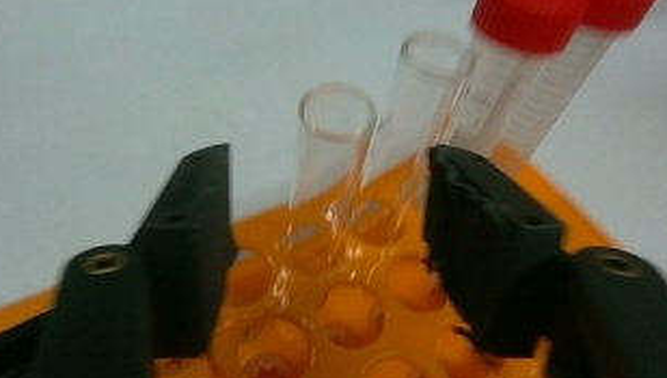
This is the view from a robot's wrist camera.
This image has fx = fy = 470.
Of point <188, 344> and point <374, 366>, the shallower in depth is point <188, 344>.
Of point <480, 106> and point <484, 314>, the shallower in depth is point <484, 314>.
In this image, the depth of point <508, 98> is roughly 10.9 centimeters.
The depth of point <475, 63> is 10.5 centimeters.
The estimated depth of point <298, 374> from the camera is 11.5 centimeters.
